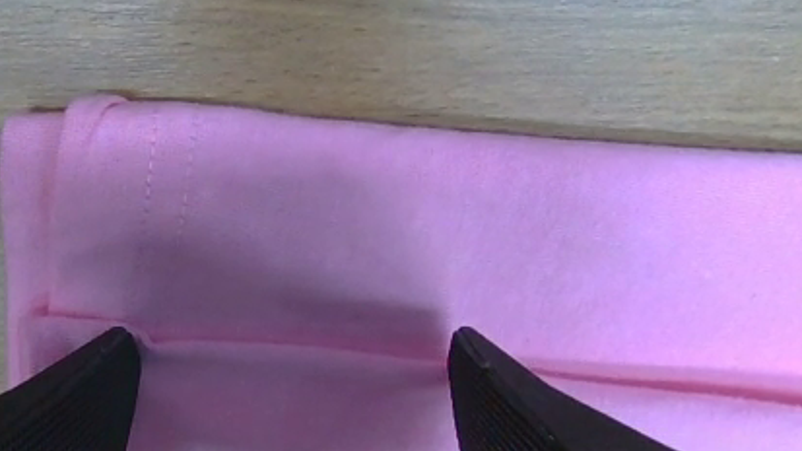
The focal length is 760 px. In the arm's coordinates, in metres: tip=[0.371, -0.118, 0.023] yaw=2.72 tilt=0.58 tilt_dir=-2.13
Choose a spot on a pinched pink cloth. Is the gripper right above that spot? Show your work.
Pinched pink cloth: at (735, 304)
Going straight down, the gripper lands at: (285, 336)
Offset right in the picture ≈ 0.094 m
Offset up in the picture ≈ 0.004 m
Picture right, in the arm's axes = (cos(yaw), sin(yaw)) = (cos(2.72), sin(2.72)) = (-0.912, 0.409)
Picture up, in the arm's axes = (-sin(yaw), cos(yaw)) = (-0.409, -0.912)
Move = offset right × picture right + offset up × picture up = 0.094 × (-0.912, 0.409) + 0.004 × (-0.409, -0.912) = (-0.087, 0.035) m
New position = tip + move = (0.371, -0.118) + (-0.087, 0.035) = (0.284, -0.083) m
Length of the move = √((-0.087)² + 0.035²) = 0.094 m
Lined up (within 0.02 m)? 0.094 ≥ 0.02, so no
